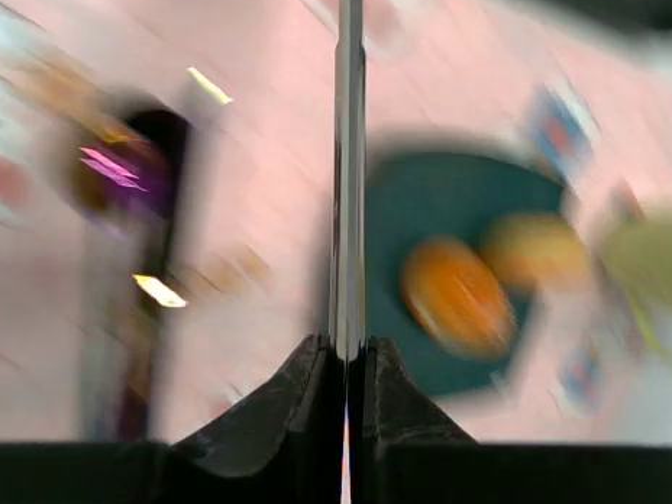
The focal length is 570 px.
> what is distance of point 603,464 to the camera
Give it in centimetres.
3.1 centimetres
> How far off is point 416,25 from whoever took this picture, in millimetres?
327 millimetres
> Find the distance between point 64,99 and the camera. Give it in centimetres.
26.0 centimetres
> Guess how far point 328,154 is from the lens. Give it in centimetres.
32.4 centimetres
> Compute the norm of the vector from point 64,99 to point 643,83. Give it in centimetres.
40.1 centimetres
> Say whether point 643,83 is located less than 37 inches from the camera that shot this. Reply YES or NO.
YES
